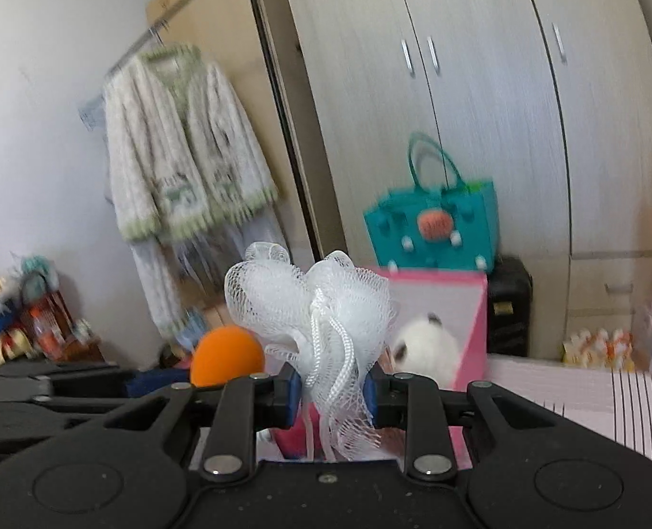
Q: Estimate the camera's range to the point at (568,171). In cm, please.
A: 77.8 cm
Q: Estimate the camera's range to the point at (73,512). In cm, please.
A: 3.3 cm
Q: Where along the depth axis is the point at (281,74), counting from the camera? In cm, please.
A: 115.2 cm
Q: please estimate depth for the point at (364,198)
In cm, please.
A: 107.8 cm
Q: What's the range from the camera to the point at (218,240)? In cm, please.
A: 151.1 cm
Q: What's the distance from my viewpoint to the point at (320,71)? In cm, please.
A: 97.5 cm
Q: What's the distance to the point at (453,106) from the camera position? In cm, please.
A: 85.8 cm
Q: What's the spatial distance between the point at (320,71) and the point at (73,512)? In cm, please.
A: 113.0 cm
